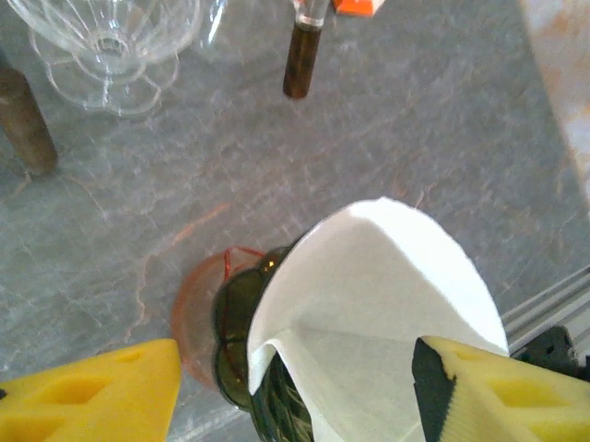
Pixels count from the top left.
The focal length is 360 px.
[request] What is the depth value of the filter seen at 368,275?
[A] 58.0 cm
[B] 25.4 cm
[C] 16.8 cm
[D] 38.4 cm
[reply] [C] 16.8 cm
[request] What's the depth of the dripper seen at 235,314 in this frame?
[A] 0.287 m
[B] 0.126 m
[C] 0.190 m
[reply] [C] 0.190 m
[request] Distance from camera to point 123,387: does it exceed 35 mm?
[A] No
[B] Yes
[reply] [B] Yes
